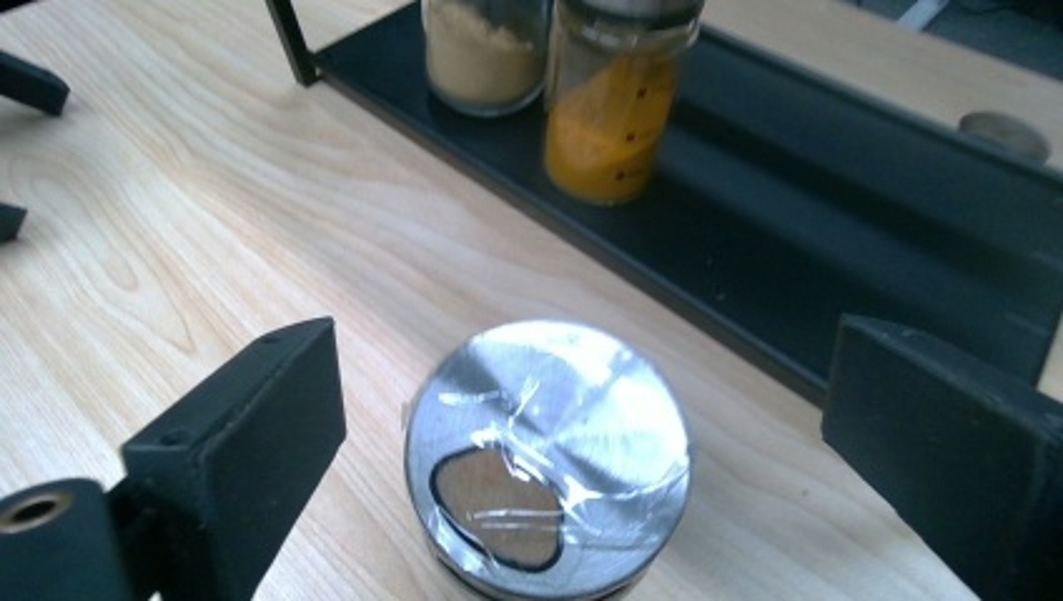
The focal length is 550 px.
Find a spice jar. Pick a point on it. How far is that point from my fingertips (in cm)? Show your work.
Where the fingertips would meet: pixel (574, 333), depth ~ 11.2 cm
Spice jar: pixel (623, 41), depth ~ 19.4 cm
Ahead = object depth - fingertip depth = 19.4 - 11.2 = 8.2 cm
Right of the fingertips ~ 2.4 cm
Down from the fingertips ~ -10.0 cm
Straight-line distance = sqrt(ahead**2 + right**2 + down**2) = sqrt(8.2**2 + 2.4**2 + (-10.0)**2) = 13.2 cm
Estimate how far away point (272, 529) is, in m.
0.071
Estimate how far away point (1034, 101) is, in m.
0.345
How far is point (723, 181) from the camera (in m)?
0.276
